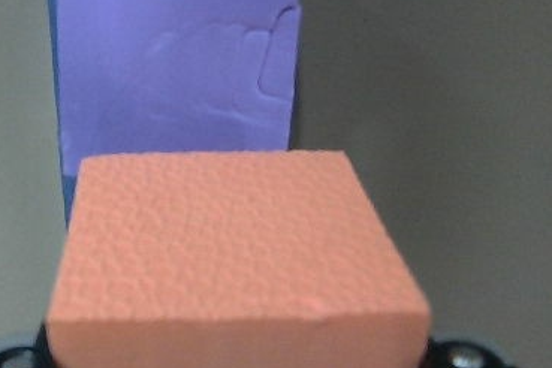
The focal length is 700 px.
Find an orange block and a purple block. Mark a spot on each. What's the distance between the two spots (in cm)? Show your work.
Orange block: pixel (238, 317), depth ~ 10.4 cm
Purple block: pixel (178, 26), depth ~ 17.1 cm
Difference across the image ~ 5.3 cm
Depth difference = 17.1 - 10.4 = 6.7 cm
Straight-line distance = sqrt(difference across the image**2 + depth difference**2) = sqrt(5.3**2 + 6.7**2) = 8.5 cm
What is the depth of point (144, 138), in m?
0.179
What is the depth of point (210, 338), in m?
0.105
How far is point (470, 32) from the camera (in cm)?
22.5
